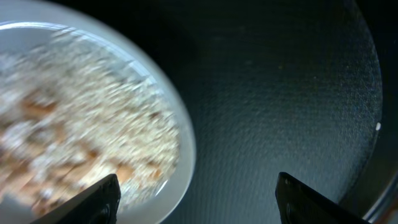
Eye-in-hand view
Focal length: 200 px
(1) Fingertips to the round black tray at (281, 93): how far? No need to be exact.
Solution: Approx. 91 mm.
